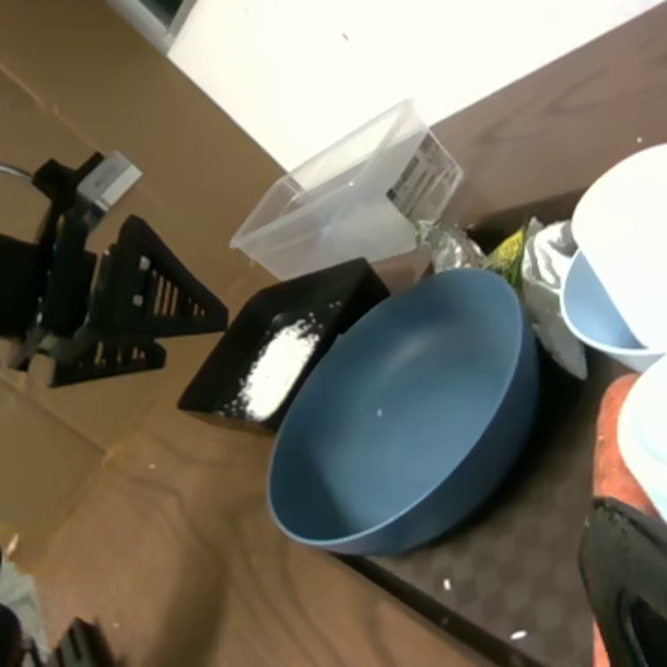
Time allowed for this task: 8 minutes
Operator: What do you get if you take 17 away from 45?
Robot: It's 28
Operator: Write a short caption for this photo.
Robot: Robot gripper near bowls and containers
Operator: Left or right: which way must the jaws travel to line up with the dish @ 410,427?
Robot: Right, no doubt.
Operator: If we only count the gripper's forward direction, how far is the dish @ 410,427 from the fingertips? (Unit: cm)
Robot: 27.1 centimetres along the approach axis.
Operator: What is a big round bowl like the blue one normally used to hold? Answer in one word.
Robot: Food
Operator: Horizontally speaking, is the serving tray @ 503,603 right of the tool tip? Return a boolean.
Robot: True
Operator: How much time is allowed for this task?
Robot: The time allowed is 8 minutes.
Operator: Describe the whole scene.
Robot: A large blue bowl sits on a dark tray on a brown surface, beside a black container holding something white and a clear plastic bin. A black robot gripper reaches in from the left. Crinkled silvery packaging and white and blue bowls are on the right.
